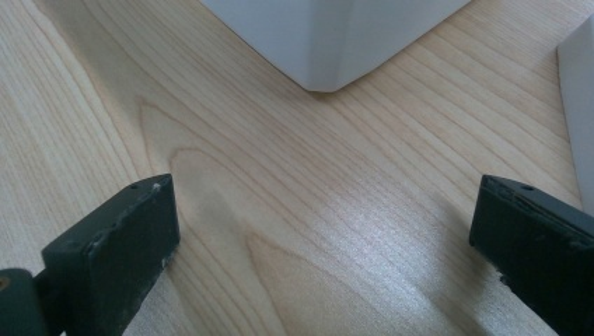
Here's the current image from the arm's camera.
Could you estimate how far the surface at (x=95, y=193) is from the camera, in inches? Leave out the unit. 4.2
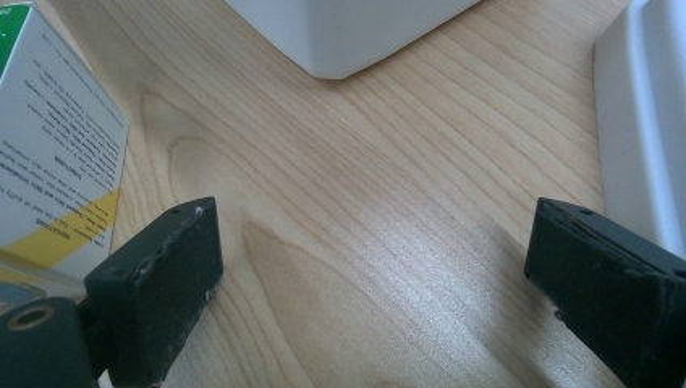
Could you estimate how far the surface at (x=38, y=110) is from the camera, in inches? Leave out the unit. 3.3
